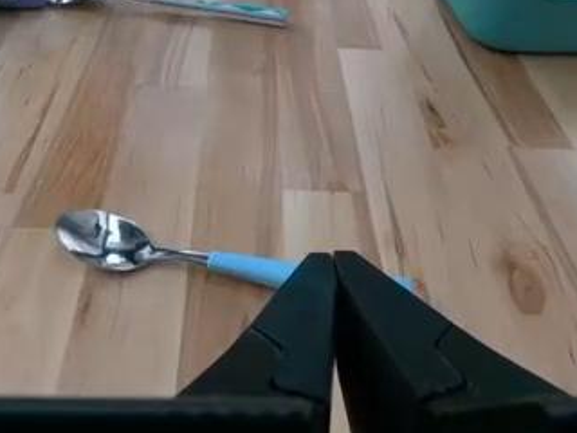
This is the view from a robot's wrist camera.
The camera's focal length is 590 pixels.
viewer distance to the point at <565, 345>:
24.9cm
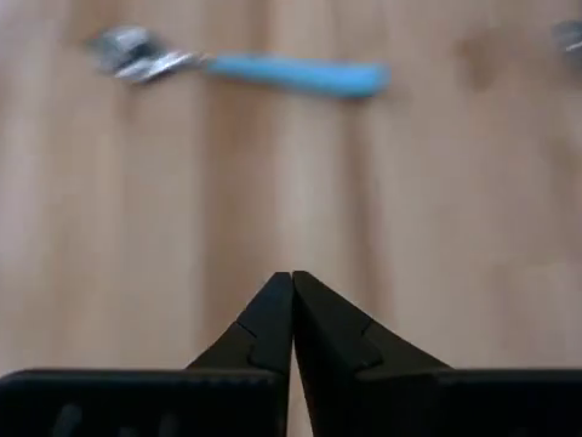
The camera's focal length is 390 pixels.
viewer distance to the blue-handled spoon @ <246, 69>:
20.6cm
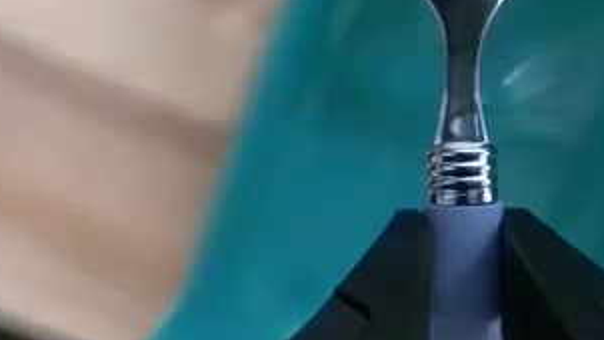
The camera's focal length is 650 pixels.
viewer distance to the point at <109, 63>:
22.6cm
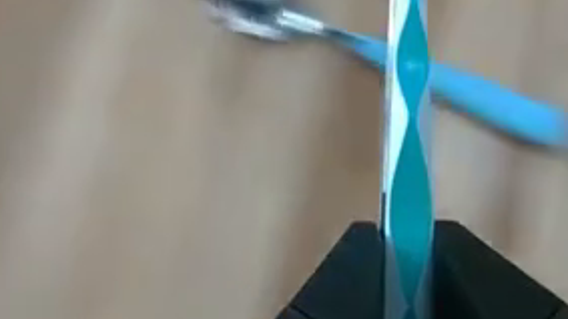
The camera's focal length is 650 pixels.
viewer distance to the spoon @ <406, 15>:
10.8cm
